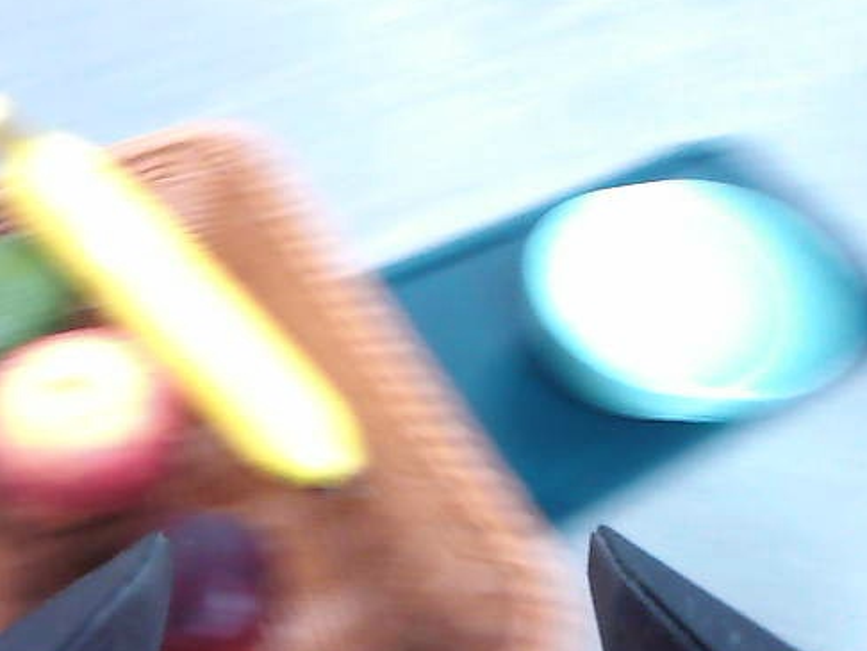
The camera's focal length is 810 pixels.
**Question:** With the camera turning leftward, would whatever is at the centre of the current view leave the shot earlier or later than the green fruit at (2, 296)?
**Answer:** earlier

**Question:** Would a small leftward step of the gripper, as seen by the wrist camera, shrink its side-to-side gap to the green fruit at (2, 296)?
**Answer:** yes

